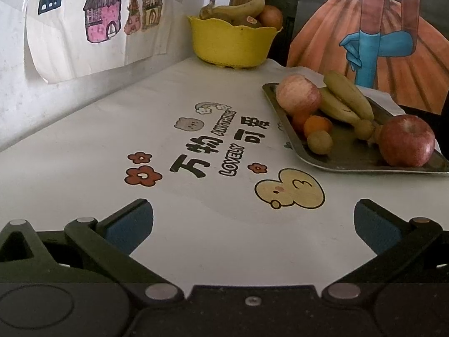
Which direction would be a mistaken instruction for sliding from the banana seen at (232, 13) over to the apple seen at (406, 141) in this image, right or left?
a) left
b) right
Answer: a) left
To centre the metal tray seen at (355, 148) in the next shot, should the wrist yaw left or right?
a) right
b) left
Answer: a) right
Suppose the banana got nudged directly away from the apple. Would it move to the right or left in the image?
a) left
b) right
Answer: a) left
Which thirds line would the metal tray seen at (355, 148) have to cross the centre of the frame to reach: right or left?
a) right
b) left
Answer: b) left
